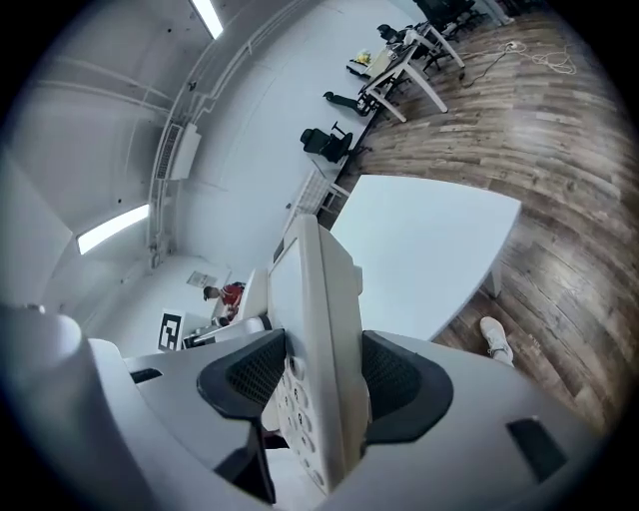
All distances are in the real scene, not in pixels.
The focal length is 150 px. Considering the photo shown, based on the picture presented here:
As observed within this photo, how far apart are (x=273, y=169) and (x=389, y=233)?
9.648 feet

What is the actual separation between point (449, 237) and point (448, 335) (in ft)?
2.649

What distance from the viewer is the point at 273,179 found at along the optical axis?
8.806ft

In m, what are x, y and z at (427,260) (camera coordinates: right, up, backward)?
(0.228, -0.009, -0.280)

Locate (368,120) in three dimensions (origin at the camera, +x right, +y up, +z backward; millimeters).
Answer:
(1016, 2838, -2425)

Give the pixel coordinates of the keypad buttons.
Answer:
(301, 398)

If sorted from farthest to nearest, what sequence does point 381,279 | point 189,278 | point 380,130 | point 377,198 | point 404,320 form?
1. point 189,278
2. point 380,130
3. point 377,198
4. point 381,279
5. point 404,320

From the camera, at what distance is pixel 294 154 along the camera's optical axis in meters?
2.549

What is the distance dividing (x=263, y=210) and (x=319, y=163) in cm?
148.7

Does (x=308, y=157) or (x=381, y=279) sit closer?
(x=381, y=279)

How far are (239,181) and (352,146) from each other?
93.73 inches

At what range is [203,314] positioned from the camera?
212.5cm

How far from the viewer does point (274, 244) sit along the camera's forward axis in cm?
330.3

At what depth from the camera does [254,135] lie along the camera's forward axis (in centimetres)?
223.3

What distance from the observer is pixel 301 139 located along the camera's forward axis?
7.718 feet

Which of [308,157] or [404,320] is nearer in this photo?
[404,320]

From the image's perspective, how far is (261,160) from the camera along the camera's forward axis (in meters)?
2.479

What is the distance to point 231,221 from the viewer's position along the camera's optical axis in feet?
9.404
